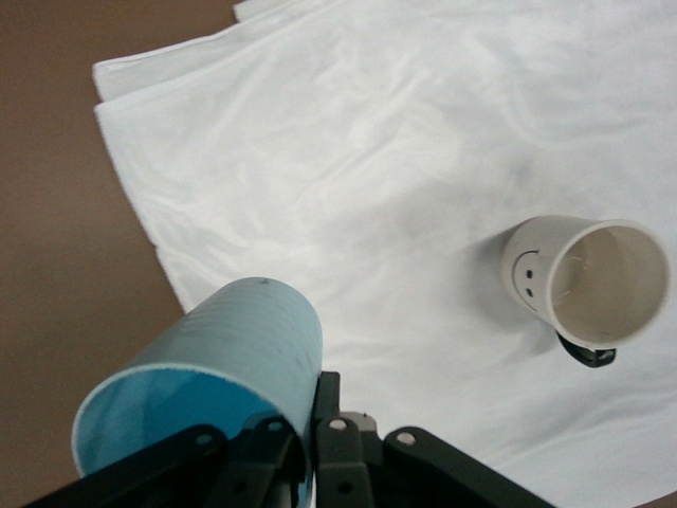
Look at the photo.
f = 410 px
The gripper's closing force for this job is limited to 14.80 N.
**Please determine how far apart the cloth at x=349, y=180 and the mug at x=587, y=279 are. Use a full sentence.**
A straight line from the cloth at x=349, y=180 to the mug at x=587, y=279 would be 8.8 in long.

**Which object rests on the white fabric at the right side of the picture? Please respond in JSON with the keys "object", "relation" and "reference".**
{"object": "mug", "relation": "on", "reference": "white cloth"}

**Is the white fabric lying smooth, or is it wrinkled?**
The white fabric is spread out and lightly wrinkled.

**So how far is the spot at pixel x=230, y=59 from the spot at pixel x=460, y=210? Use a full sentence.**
The real-world distance between the spot at pixel x=230, y=59 and the spot at pixel x=460, y=210 is approximately 8.8 in.

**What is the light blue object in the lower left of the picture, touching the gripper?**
A hollow, cup-like cylinder

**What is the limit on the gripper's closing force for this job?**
14.80 N

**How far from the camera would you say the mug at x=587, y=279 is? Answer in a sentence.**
The distance from the camera to the mug at x=587, y=279 comes out to 13.9 in.

